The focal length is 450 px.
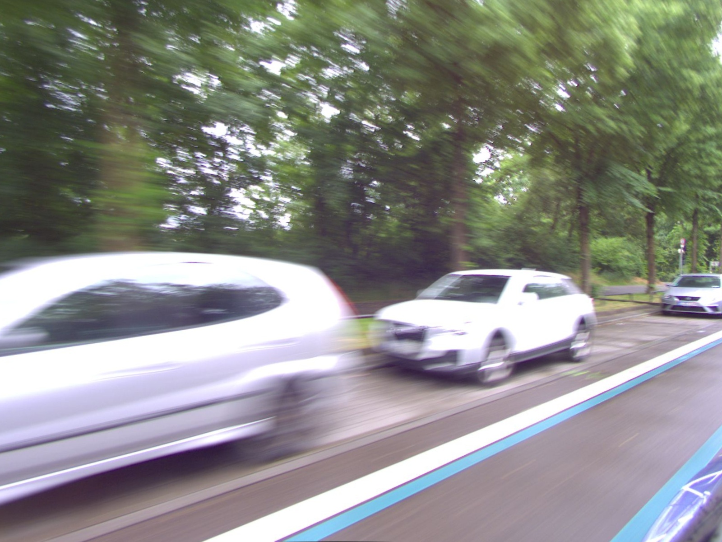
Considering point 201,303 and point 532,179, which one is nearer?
point 201,303

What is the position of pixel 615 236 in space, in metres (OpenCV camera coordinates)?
(18.74, -2.45, 34.12)

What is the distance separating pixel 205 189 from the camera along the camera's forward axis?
16147 millimetres

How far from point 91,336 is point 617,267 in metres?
36.3

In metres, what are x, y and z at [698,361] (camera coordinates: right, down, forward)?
(5.54, 1.43, 7.69)

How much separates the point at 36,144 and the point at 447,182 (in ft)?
38.8

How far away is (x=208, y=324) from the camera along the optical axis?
4.10 m

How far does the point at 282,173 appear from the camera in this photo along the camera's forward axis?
68.5ft

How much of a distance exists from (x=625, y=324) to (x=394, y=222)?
1404 centimetres

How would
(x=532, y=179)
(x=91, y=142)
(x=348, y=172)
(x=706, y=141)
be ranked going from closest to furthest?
(x=91, y=142)
(x=348, y=172)
(x=706, y=141)
(x=532, y=179)

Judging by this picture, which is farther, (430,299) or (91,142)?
(430,299)

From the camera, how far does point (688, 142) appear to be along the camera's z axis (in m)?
18.9

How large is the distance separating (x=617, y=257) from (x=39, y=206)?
115 feet

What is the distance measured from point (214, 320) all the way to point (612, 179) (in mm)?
15374

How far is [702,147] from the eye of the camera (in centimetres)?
1828

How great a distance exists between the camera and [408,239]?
24732mm

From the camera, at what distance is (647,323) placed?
13.0 meters

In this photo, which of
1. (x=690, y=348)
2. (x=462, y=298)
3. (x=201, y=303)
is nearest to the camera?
(x=201, y=303)

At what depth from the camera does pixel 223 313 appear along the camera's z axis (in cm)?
403

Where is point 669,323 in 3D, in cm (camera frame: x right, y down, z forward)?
(868, 141, 1314)

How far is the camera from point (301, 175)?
20.7 metres

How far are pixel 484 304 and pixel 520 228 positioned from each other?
20.8 meters

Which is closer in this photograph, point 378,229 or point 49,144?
point 49,144
